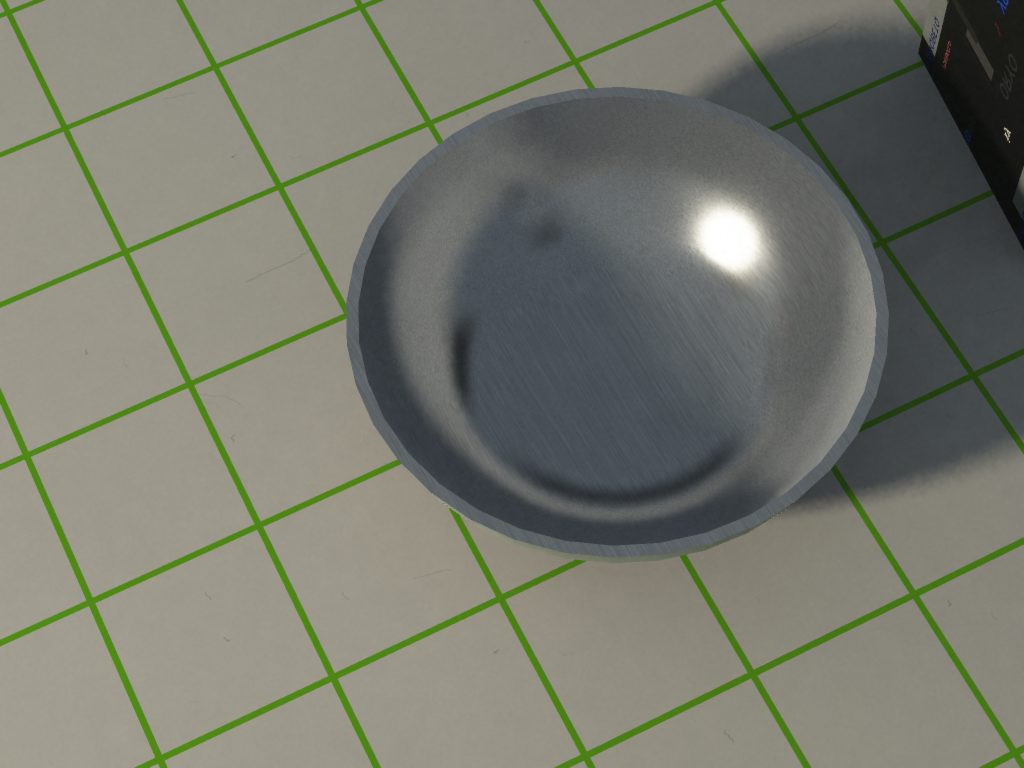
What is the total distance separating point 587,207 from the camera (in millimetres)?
583

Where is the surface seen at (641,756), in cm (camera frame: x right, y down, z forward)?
(3.1, 8.9, 52.6)

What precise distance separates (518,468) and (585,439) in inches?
0.75

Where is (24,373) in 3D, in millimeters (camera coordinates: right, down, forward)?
(-128, -3, 580)

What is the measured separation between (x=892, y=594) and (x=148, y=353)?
20.3cm

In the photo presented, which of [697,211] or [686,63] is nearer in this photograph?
[697,211]

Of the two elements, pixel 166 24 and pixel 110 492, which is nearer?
pixel 110 492

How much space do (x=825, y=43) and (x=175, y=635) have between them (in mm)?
247

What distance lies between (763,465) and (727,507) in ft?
0.05

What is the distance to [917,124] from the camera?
61.0 cm

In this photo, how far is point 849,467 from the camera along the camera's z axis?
56.1 cm

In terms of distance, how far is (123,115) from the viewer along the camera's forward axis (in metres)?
0.62

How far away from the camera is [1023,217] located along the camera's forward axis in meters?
0.58

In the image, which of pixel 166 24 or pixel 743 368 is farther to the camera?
pixel 166 24

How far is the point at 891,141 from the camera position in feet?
1.99

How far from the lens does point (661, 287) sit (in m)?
0.58

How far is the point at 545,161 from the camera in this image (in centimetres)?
57.6
